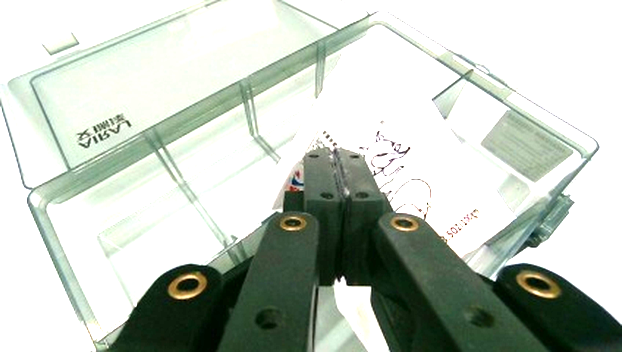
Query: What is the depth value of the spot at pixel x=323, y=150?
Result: 9.4 cm.
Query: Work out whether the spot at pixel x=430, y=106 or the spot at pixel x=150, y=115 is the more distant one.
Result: The spot at pixel x=150, y=115.
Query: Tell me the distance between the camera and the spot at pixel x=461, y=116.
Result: 17.9 cm.
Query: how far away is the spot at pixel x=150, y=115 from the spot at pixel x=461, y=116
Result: 17.9 cm.
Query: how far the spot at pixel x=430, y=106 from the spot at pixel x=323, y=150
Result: 4.0 cm.
